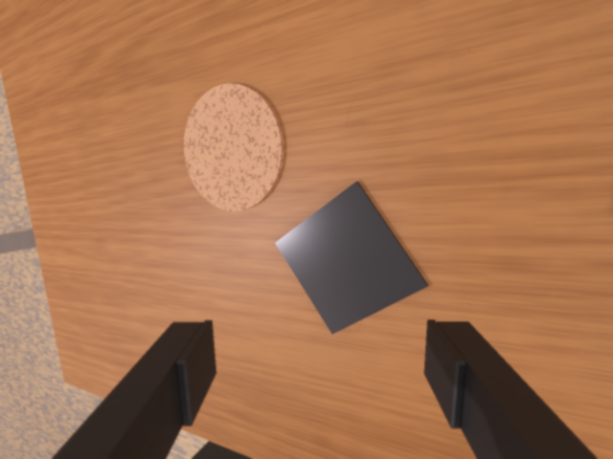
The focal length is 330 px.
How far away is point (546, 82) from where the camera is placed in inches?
6.86

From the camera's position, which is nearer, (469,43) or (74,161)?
(469,43)

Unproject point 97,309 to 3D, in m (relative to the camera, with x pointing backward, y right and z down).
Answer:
(-0.414, -0.259, 0.099)

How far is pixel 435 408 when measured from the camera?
0.233 m

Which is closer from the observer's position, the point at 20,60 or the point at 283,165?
the point at 283,165

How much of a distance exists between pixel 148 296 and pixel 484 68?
360mm

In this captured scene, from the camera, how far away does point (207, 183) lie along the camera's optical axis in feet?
0.949

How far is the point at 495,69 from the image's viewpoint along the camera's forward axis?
0.183 m

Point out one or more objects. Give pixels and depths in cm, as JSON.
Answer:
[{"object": "tile", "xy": [350, 260], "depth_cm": 24.0}, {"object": "coaster", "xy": [233, 147], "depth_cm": 27.0}]

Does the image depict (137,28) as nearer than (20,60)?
Yes

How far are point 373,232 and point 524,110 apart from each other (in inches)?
4.30

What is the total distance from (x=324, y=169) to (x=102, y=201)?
0.271 meters

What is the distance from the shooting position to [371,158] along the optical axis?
22.4 cm

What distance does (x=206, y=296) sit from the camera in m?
0.320

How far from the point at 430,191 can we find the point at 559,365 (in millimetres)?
124

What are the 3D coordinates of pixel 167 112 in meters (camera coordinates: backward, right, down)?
(-0.303, -0.126, -0.106)

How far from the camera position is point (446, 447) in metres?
0.233

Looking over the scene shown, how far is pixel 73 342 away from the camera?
457 millimetres
